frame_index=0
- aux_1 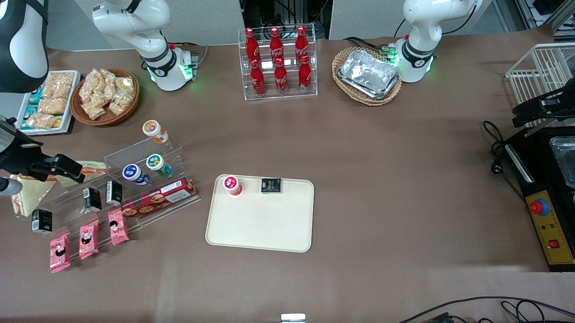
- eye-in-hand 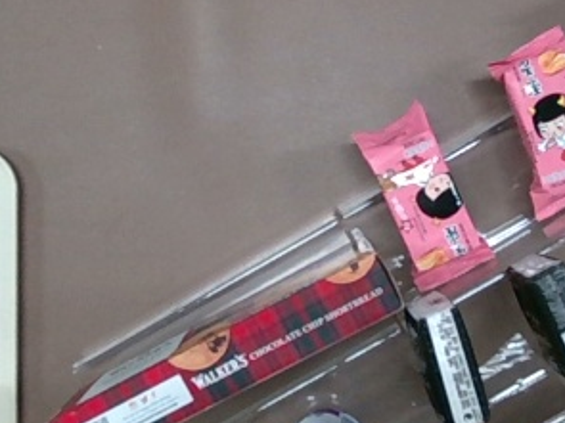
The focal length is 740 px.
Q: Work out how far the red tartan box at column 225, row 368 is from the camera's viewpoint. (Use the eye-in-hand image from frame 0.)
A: around 0.466 meters
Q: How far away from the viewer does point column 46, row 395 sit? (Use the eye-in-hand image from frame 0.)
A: around 0.586 meters
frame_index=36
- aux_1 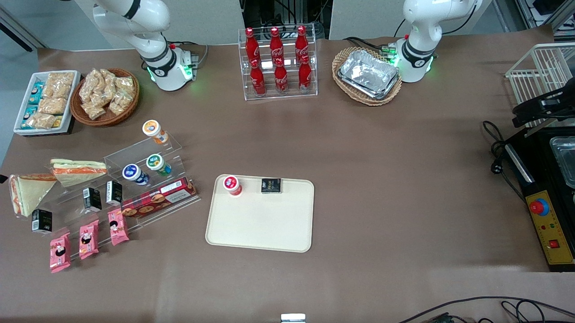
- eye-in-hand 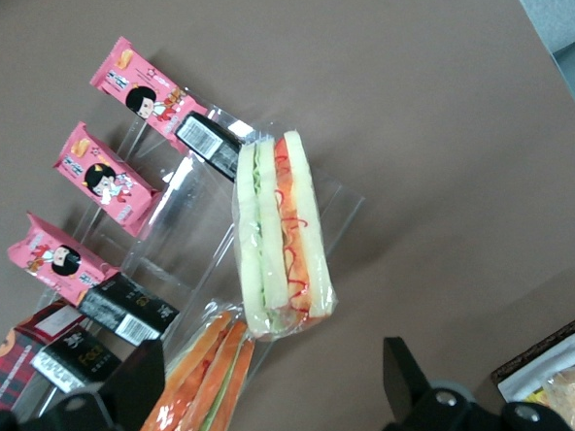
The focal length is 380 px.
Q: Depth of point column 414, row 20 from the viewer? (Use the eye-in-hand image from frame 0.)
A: around 0.563 meters
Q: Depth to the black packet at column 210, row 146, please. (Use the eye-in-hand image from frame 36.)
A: around 0.301 meters
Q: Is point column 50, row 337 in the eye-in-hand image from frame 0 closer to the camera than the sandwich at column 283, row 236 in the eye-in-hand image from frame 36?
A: no
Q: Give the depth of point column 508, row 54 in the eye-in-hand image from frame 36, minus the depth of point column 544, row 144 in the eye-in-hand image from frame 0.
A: -0.084 meters
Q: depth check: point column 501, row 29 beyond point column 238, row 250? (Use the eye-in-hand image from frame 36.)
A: yes
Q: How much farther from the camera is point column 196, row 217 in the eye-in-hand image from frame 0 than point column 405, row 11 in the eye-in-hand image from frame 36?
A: 0.163 meters
